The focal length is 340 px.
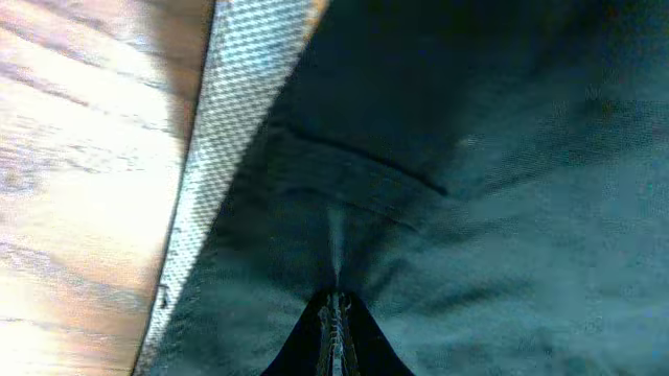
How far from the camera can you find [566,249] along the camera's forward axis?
0.405ft

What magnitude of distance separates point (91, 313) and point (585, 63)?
0.160 metres

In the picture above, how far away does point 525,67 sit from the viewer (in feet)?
0.273

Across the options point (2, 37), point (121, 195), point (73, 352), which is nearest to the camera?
point (2, 37)

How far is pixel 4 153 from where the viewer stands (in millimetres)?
76

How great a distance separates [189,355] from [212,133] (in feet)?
0.292

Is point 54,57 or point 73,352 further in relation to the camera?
point 73,352

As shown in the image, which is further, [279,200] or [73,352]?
[73,352]

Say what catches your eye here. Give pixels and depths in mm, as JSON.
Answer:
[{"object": "black fabric", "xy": [439, 209], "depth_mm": 104}]

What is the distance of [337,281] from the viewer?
11.1 centimetres

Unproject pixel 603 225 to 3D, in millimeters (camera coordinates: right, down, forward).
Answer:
(93, 13, 118)

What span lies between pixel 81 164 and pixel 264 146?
43 mm

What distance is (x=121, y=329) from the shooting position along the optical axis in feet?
0.369

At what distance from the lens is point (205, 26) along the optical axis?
6.8 cm

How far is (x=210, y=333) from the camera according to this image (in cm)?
11.8

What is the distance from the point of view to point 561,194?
109 mm

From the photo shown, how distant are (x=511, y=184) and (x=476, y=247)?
24 millimetres

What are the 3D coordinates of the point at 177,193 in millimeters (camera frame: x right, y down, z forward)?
(-42, 1, 88)
